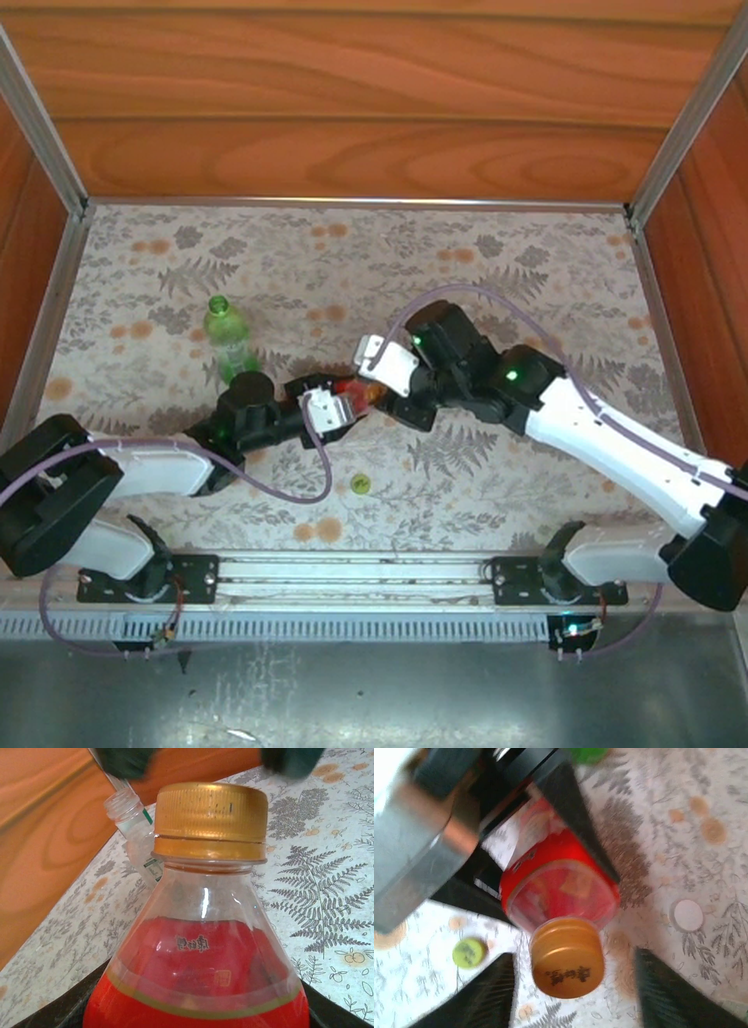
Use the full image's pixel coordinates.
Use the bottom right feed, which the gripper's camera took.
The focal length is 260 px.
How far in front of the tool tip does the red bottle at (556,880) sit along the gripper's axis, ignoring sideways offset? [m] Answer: 0.039 m.
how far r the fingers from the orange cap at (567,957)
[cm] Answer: 0.4 cm.
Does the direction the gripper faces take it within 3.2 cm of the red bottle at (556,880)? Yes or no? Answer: Yes.
